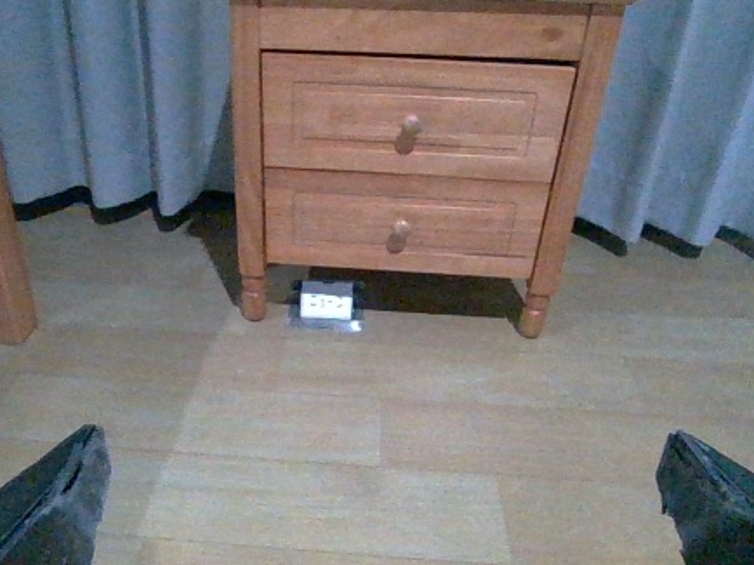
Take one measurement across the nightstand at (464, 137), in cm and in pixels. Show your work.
Physical span ≈ 43.1 cm
Endpoints: (234, 123), (591, 146)
Apparent span = √((591 − 234)² + (146 − 123)²) = 358 px
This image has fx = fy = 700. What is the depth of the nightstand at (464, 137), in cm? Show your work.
Depth = focal length × physical span / apparent span = 700 × 43.1 / 358 = 84.3 cm
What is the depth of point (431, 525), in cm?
73.4
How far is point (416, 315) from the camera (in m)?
1.075
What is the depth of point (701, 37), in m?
1.001
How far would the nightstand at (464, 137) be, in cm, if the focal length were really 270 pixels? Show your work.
Depth = focal length × physical span / apparent span = 270 × 43.1 / 358 = 32.5 cm
